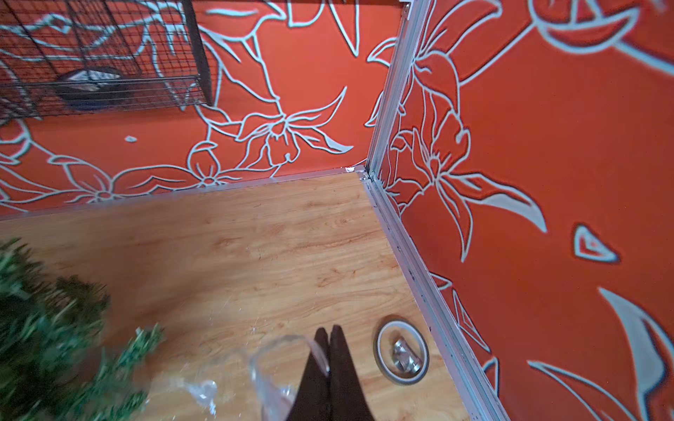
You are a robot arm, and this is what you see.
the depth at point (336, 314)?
About 43.9 centimetres
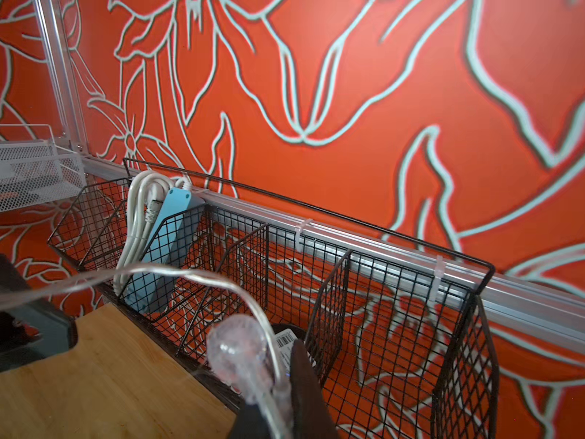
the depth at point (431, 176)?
About 24.0 centimetres
